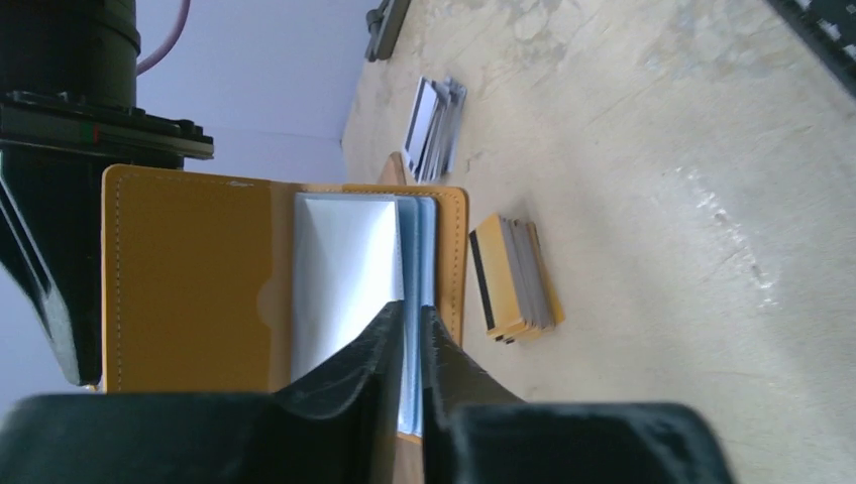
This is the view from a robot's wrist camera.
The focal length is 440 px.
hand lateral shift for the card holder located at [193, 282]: 8.0 centimeters left
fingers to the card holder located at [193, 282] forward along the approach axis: 1.4 centimeters
